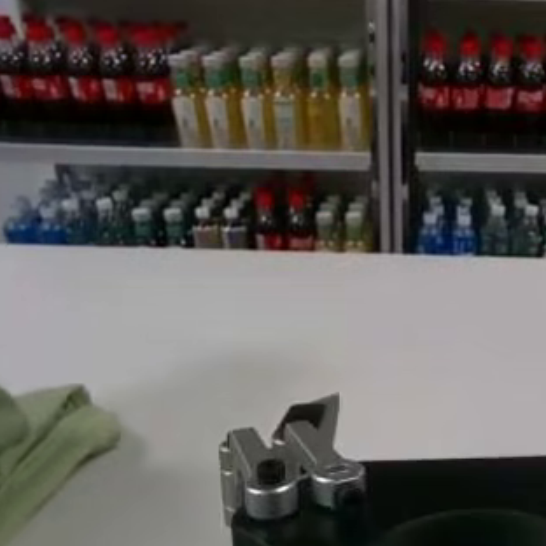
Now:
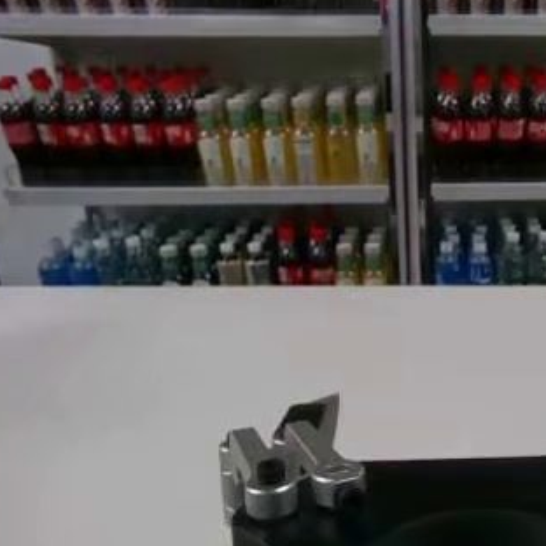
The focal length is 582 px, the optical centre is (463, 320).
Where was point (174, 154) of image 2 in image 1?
[146, 113]
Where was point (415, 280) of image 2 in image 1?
[398, 252]
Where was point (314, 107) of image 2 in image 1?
[295, 68]
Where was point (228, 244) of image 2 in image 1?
[204, 209]
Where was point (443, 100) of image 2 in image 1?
[430, 65]
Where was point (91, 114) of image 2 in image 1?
[58, 66]
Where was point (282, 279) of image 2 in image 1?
[260, 246]
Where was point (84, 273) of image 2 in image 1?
[52, 235]
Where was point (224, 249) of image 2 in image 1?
[200, 214]
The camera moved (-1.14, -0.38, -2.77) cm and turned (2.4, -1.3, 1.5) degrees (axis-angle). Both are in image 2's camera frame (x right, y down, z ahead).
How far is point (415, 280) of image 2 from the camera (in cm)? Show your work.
Same point in image 1: (398, 252)
Lens distortion: small
Without the rotation = (398, 252) rotated by (-2.4, 1.3, -1.5) degrees = (410, 278)
Parallax in x = 410 - 415 = -5 px, too small to triangulate
Estimated depth ≈ 135.3 cm
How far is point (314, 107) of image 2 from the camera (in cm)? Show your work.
Same point in image 1: (295, 68)
Lens distortion: small
Without the rotation = (295, 68) rotated by (-2.4, 1.3, -1.5) degrees = (306, 102)
Parallax in x = 306 - 314 = -8 px, too small to triangulate
Estimated depth ≈ 134.4 cm
